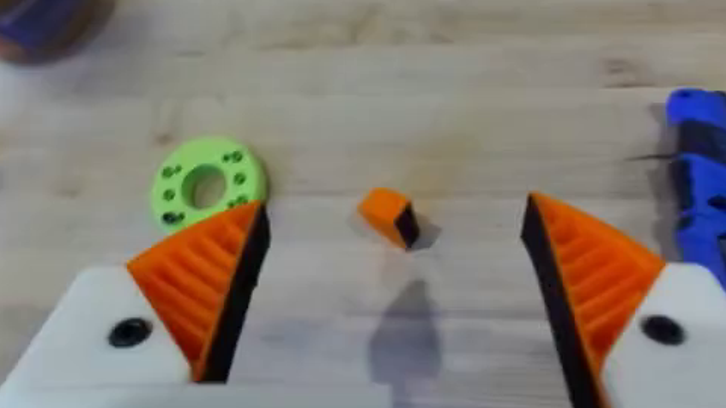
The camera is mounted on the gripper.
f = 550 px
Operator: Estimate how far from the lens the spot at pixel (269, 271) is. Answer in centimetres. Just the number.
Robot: 42.8
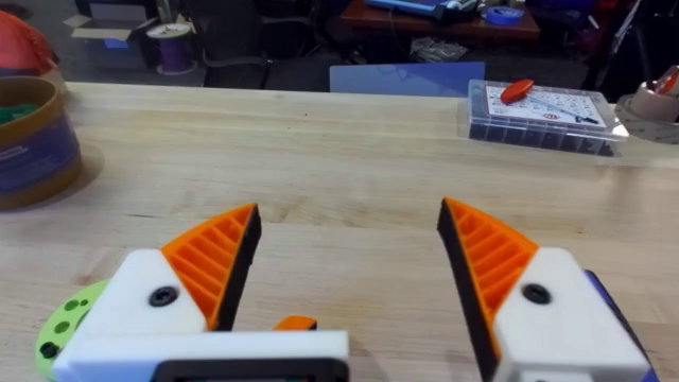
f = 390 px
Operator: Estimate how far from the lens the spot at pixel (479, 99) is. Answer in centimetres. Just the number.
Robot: 56.1
